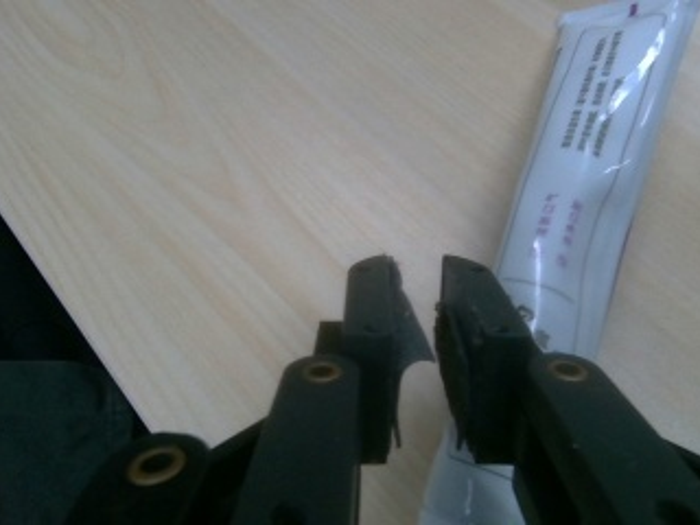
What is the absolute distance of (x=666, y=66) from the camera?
0.137m

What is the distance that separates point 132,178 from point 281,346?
0.083 meters

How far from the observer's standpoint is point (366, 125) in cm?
17.0

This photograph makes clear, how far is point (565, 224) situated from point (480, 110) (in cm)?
6.2

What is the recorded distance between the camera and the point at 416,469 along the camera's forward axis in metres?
0.129

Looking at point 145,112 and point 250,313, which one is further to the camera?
point 145,112

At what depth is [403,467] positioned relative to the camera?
13.0 centimetres

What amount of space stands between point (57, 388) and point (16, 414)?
22 millimetres

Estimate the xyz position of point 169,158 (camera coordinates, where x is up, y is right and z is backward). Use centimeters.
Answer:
(3.7, -6.4, -17.2)

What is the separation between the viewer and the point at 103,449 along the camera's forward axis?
9.13 inches

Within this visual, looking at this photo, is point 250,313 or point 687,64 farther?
point 687,64

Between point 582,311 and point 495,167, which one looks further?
point 495,167

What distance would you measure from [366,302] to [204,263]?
0.285 feet

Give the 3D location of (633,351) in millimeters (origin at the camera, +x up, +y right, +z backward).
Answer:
(-26, 84, -136)

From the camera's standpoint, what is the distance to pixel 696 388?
13.1cm

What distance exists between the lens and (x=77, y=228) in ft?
0.541

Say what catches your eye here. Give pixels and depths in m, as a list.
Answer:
- tube (598, 187): 0.128 m

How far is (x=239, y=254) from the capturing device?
0.156 meters
